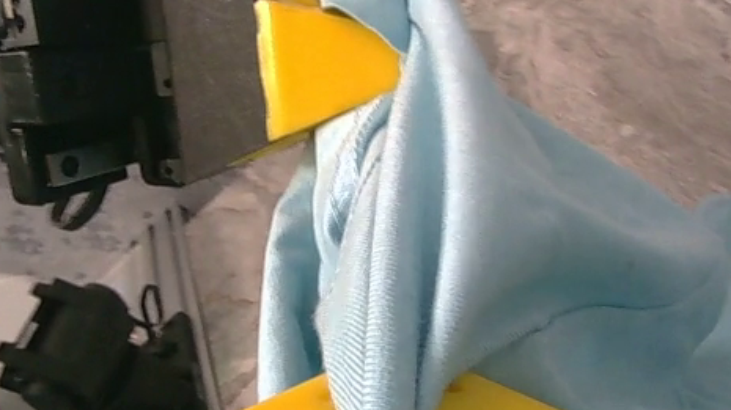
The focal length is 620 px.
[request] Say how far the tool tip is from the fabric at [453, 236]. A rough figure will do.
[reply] The fingertips are 30 millimetres from the fabric at [453, 236].
